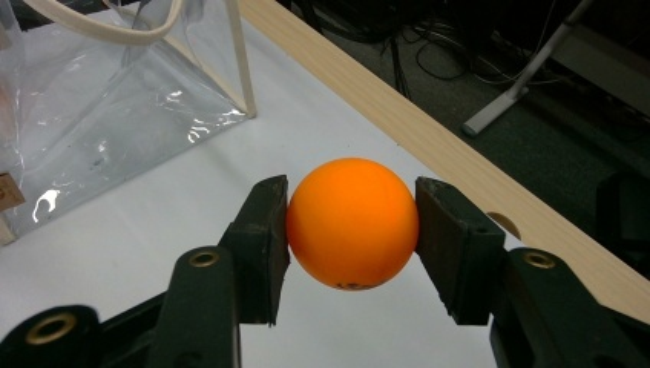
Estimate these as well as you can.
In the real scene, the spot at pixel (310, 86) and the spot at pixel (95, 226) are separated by 28 cm, point to point.
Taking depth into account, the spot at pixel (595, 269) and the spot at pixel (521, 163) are 108 cm apart.
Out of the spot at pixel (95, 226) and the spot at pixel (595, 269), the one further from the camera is the spot at pixel (595, 269).
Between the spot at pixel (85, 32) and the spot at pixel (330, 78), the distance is 33 cm.
